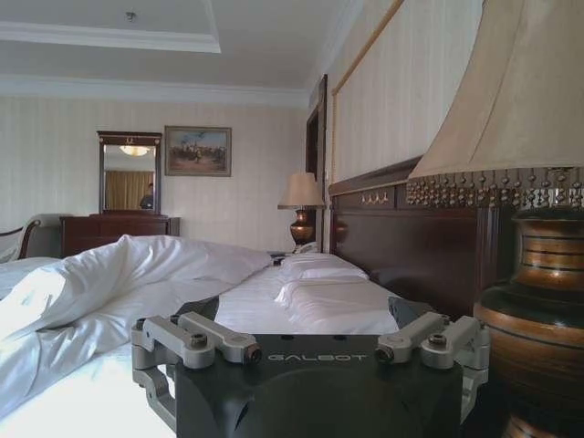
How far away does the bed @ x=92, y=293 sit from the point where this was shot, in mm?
Roughly 991 mm from the viewpoint.
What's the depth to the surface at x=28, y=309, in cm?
The surface at x=28, y=309 sits about 83.3 cm away.
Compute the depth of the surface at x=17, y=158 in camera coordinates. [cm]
It's 412.7 cm away.
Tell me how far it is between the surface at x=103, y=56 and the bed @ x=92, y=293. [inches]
Somewhere around 132.4 in.
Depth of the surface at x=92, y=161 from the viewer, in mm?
Estimated at 4210 mm.
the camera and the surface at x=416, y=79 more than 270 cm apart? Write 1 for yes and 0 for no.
0
